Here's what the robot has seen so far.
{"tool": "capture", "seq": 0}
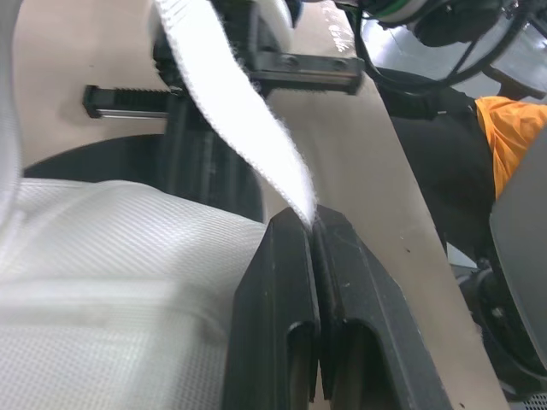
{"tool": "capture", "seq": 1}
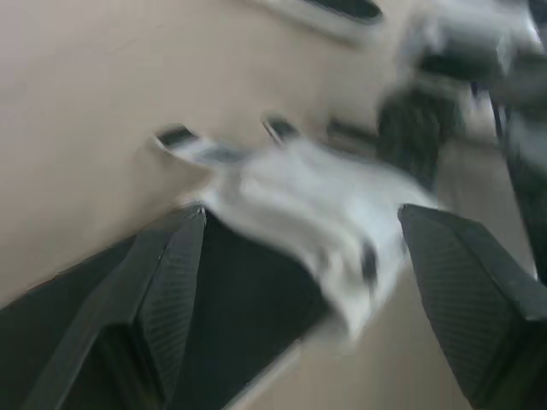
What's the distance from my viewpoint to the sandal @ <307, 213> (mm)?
132
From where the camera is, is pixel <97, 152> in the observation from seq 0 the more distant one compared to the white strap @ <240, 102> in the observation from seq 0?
Yes.
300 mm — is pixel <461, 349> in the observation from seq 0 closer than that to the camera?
Yes.
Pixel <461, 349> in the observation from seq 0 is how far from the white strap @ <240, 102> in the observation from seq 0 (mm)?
176
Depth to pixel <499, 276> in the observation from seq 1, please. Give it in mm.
62
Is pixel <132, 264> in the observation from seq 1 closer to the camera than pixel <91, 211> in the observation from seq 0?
Yes.
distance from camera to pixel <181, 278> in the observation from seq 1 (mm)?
79
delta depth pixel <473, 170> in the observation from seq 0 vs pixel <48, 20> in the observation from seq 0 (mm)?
568
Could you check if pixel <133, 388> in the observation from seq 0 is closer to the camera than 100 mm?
Yes.
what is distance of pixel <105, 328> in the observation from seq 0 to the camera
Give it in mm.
77
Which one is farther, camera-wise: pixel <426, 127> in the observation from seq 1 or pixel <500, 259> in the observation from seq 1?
pixel <426, 127> in the observation from seq 1
